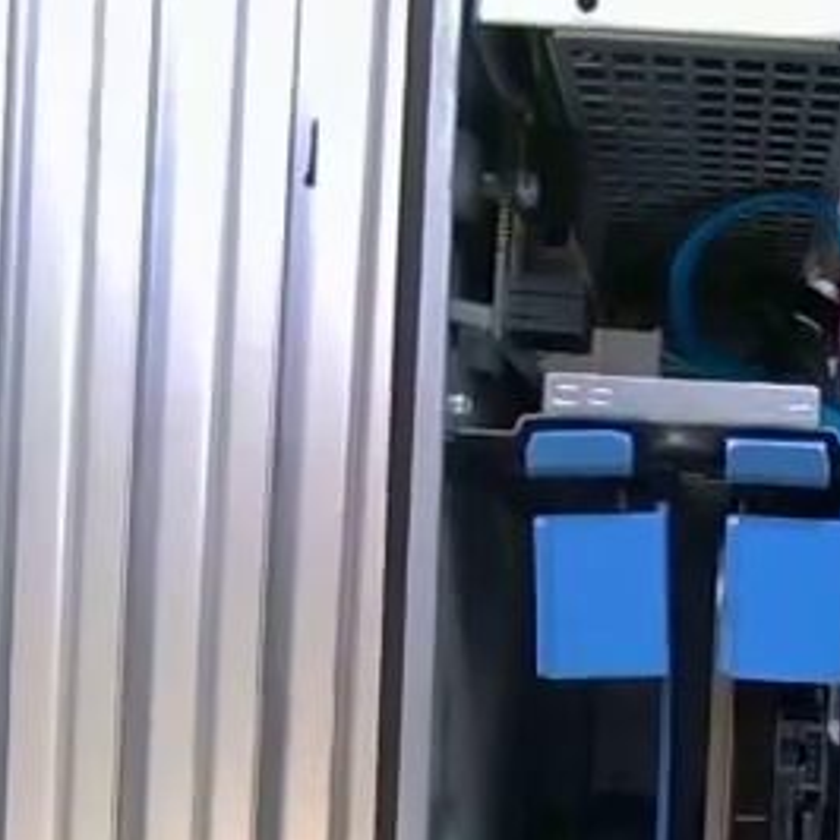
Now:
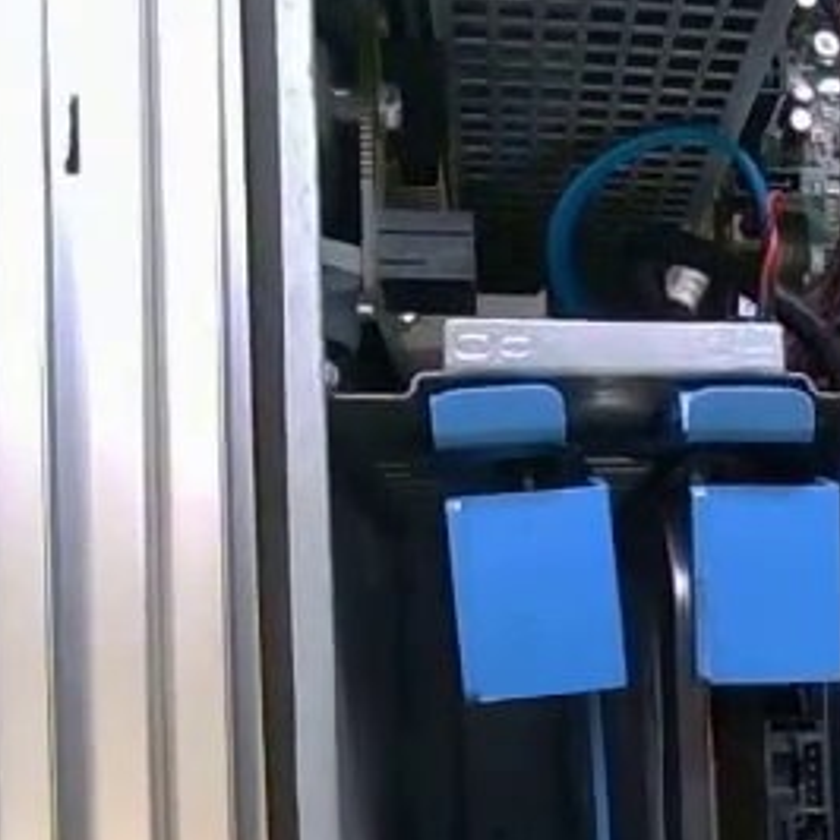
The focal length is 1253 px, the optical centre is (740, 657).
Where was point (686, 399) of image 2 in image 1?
[730, 446]
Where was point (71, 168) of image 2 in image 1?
[309, 182]
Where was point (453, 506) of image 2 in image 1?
[539, 522]
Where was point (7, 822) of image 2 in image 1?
[220, 727]
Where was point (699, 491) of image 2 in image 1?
[733, 520]
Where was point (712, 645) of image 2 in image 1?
[731, 648]
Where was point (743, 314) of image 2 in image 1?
[831, 353]
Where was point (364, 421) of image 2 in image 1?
[479, 448]
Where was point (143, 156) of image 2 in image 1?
[366, 173]
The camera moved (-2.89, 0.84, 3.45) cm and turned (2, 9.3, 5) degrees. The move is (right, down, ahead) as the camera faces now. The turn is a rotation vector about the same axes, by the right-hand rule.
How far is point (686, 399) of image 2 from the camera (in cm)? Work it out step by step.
In image 1: (730, 446)
Lens distortion: small
With the camera's turn undone = (730, 446) rotated by (-2, -9.3, -5) degrees = (509, 498)
Parallax in x = 509 - 686 = -177 px
Pixels from centre = 509 - 740 = -231 px
Depth = (focal length · move right - pixels from centre · move ahead) / parallax = (1253 · (-2.89) - (-231) · 3.45) / (-177) = (-3621.17 - (-796.95)) / (-177) = -2824.22 / (-177) = 16.0 cm
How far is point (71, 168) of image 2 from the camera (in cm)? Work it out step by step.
In image 1: (309, 182)
Lens distortion: too large to triangulate
Depth ≈ 29.5 cm
